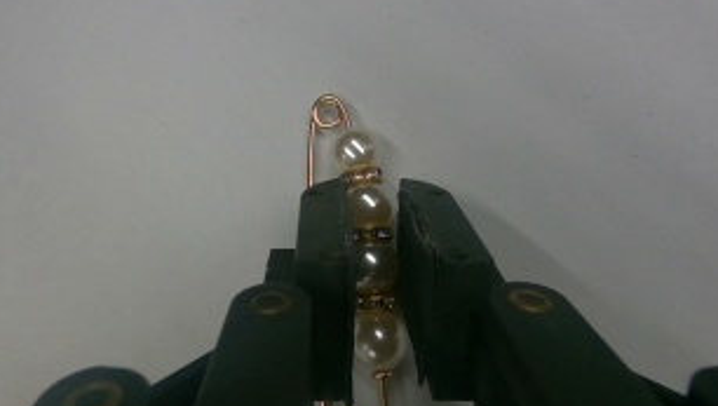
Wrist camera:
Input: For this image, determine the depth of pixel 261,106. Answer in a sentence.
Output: It's about 122 mm away.
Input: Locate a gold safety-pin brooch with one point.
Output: 353,151
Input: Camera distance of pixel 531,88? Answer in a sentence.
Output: It's about 115 mm away.
